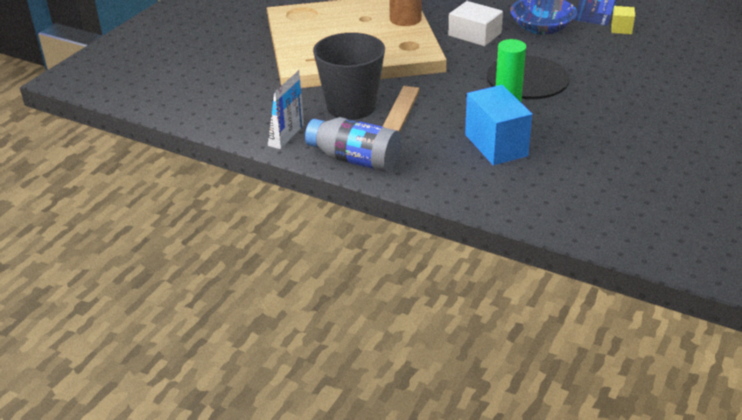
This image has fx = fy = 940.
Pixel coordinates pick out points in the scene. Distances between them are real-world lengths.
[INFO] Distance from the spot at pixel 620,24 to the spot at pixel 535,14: 117 mm
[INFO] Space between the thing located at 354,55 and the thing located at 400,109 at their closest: 20 mm
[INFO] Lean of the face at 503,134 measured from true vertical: 0 deg
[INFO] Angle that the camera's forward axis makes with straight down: 52 deg
